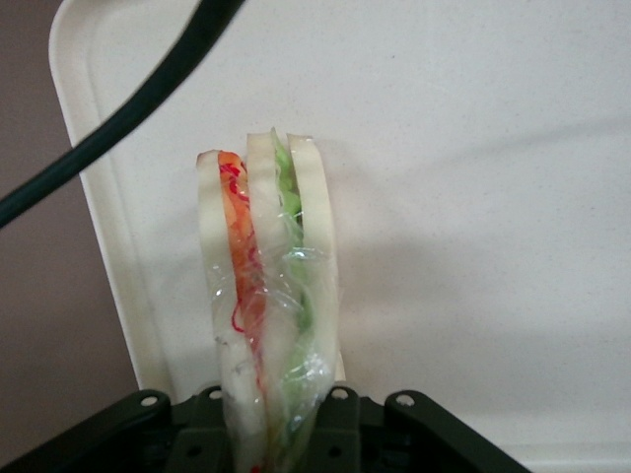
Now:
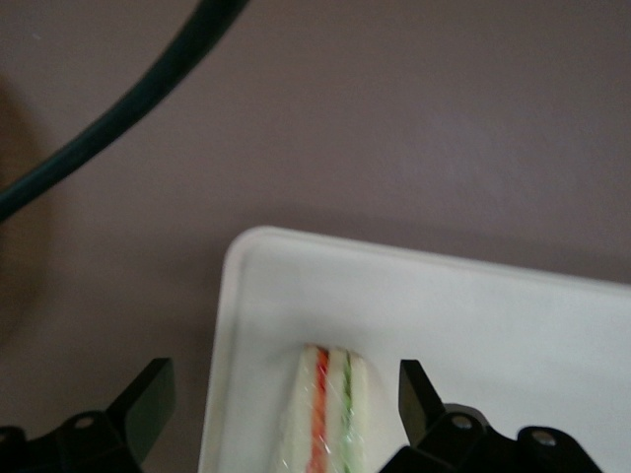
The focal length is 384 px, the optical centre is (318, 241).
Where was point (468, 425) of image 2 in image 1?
on the gripper
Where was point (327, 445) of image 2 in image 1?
[265, 276]
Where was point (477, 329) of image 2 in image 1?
[470, 10]
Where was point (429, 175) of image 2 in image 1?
out of view
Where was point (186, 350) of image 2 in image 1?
[67, 245]
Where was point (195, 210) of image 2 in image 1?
out of view
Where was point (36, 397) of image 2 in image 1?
out of view
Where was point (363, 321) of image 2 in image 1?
[282, 85]
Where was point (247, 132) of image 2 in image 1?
out of view
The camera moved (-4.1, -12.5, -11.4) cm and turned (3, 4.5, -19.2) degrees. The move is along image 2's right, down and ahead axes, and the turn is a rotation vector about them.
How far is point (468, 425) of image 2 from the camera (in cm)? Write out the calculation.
In image 1: it moves with the camera, so can't triangulate
Depth by eye ≈ 10.1 cm
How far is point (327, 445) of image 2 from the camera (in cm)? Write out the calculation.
In image 1: (265, 276)
Lens distortion: small
Without the rotation = (265, 276) rotated by (-3, -4.5, 19.2) degrees = (222, 272)
Shift in y = 272 - 445 = -173 px
Pixels from centre = 272 - 241 = 31 px
Depth = (focal length × move down - pixels from centre × move ahead) / shift = (384 × (-12.5) - 31 × (-11.4)) / (-173) = (-4800 - (-353.4)) / (-173) = -4446.6 / (-173) = 25.7 cm
